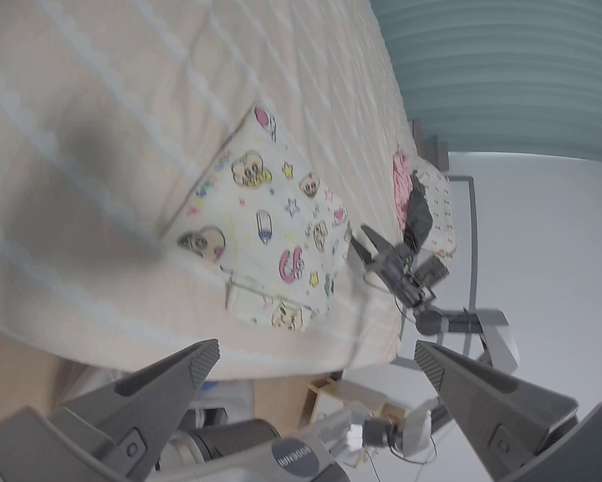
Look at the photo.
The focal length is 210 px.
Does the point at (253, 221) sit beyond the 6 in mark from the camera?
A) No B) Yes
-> B) Yes
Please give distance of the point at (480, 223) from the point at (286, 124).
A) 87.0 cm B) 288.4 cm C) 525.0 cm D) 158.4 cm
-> D) 158.4 cm
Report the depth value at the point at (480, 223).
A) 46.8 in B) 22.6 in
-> A) 46.8 in
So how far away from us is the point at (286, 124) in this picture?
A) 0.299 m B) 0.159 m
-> A) 0.299 m
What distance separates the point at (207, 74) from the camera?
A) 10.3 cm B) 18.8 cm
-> B) 18.8 cm
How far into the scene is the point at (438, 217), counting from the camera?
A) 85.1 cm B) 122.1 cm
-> B) 122.1 cm
